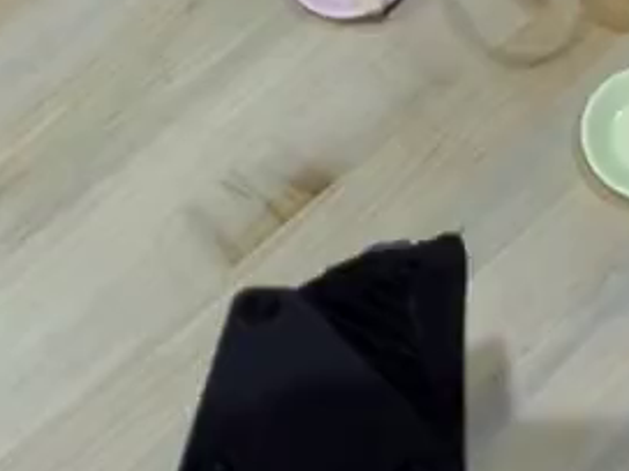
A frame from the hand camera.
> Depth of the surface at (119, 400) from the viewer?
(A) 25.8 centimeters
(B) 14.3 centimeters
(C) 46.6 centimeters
(C) 46.6 centimeters
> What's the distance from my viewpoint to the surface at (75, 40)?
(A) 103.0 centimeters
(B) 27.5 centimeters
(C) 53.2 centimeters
(C) 53.2 centimeters
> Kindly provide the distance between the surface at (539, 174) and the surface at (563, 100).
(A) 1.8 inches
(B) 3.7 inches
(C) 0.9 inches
(A) 1.8 inches
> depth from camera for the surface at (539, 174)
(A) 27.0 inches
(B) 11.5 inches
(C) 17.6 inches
(C) 17.6 inches
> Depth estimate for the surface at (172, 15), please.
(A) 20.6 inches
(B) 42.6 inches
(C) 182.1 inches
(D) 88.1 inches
(A) 20.6 inches
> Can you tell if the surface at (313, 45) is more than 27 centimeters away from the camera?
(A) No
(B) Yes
(B) Yes
